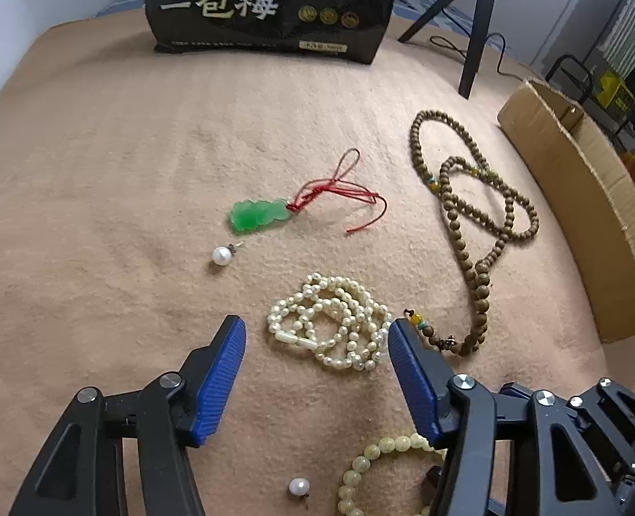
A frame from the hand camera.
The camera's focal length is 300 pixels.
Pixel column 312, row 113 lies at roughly 19.7cm from the camera.
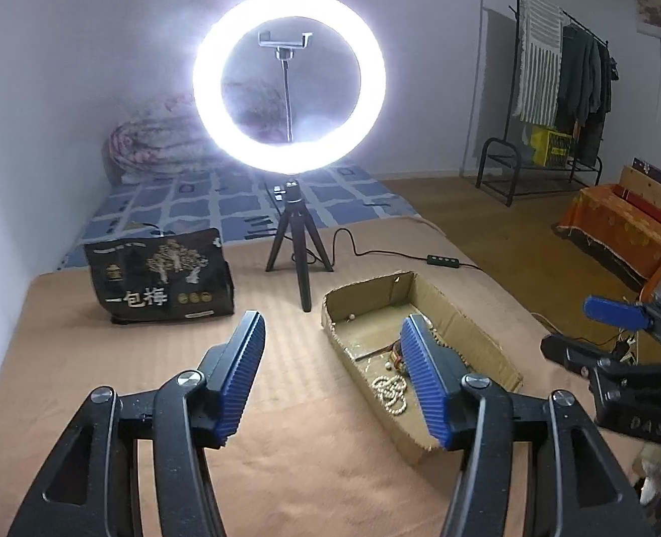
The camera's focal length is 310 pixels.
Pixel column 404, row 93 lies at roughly 162.3cm from the camera.
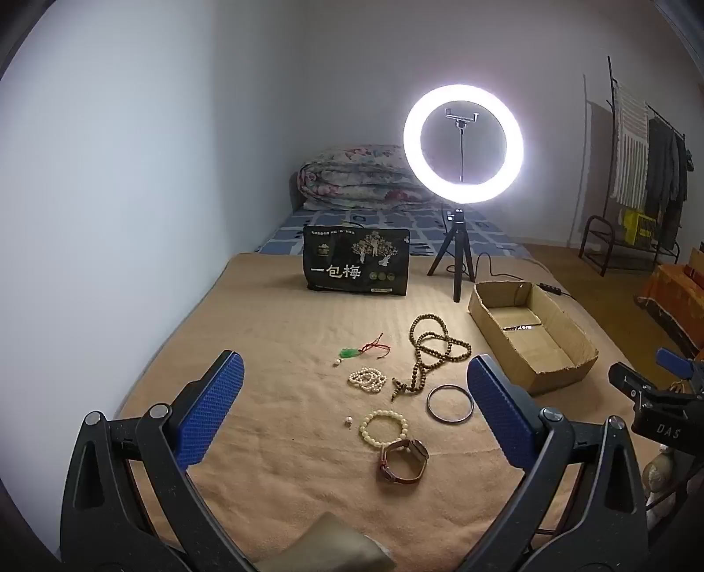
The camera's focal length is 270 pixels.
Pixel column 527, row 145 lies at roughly 147.3cm from the camera.
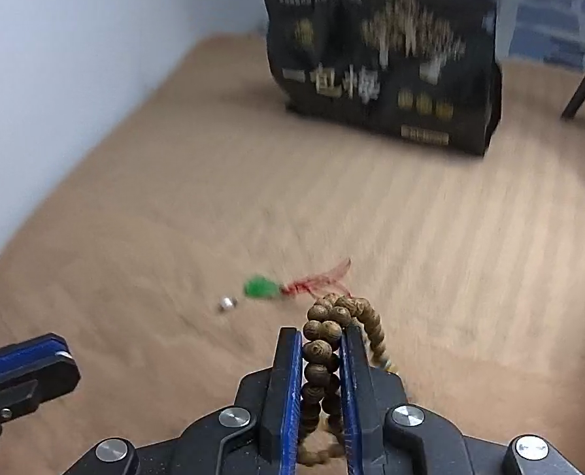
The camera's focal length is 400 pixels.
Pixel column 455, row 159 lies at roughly 33.6cm from the camera.
